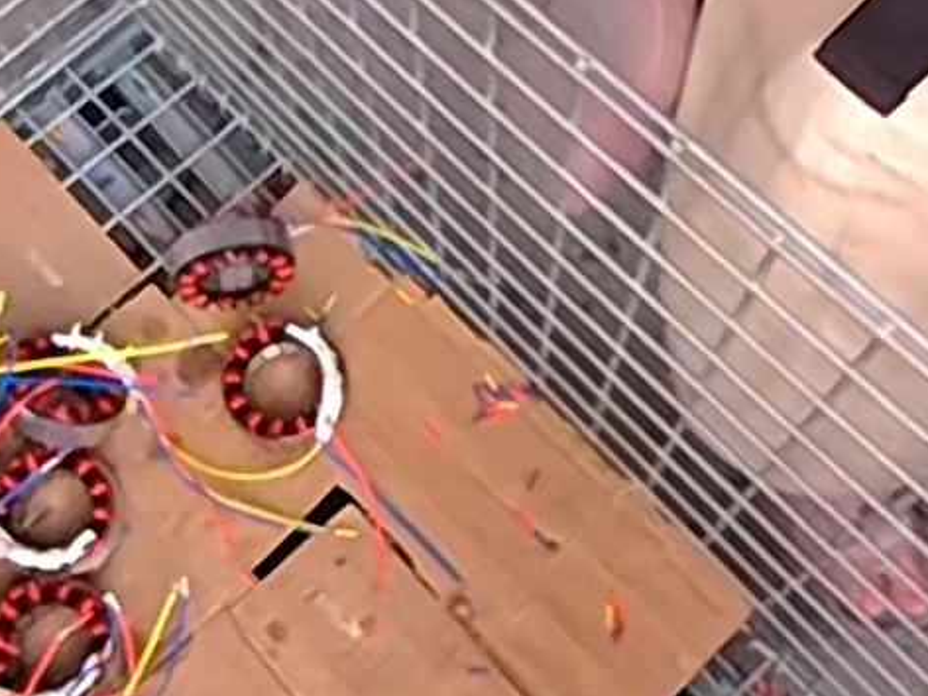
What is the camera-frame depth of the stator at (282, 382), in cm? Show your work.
Edge pixels: (219, 382), (346, 382)
True size across the line of sight ≈ 8.8 cm
Apparent size = 346 - 219 = 127 px
Focal length ≈ 1440 px
Distance from the camera = focal length * true size / apparent size = 1440 * 8.8 / 127 = 99.8 cm
